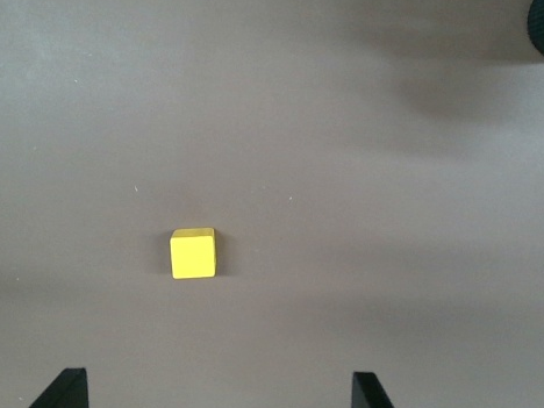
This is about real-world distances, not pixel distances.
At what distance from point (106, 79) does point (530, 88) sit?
51.2cm

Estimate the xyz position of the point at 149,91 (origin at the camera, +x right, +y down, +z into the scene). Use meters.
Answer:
(-0.146, -0.134, 0.533)

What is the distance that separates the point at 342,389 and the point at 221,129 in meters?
0.384

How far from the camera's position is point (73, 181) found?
543 mm

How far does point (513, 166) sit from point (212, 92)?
38.5 cm

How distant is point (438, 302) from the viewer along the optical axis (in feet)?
1.962

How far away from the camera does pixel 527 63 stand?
55.7 cm

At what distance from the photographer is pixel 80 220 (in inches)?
21.69

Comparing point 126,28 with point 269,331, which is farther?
point 269,331

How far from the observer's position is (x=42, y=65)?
520 millimetres

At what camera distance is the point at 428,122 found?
560 mm

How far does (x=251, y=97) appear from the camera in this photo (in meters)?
0.542

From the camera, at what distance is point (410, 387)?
2.018 ft

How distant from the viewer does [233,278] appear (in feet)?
1.888

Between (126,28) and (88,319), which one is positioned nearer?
(126,28)

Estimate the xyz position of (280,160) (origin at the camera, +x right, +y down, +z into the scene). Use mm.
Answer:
(10, -52, 556)

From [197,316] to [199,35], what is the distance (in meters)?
0.348

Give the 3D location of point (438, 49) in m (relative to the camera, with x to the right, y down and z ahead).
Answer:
(0.198, -0.184, 0.547)

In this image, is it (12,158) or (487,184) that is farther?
(487,184)

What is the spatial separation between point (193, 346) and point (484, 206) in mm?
418

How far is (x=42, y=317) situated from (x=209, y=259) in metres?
0.247
